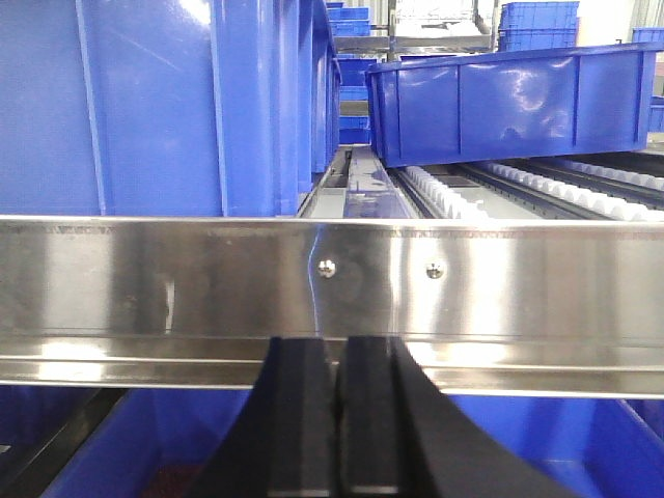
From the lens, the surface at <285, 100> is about 286 millimeters away.
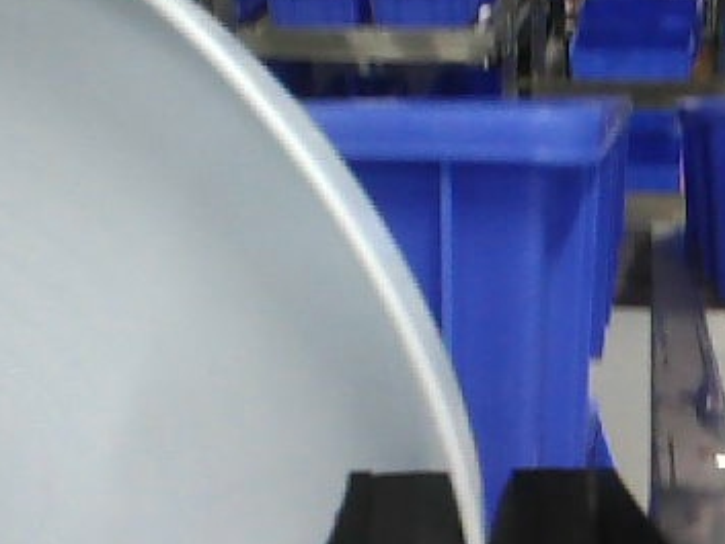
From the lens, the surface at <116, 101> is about 141 millimeters away.
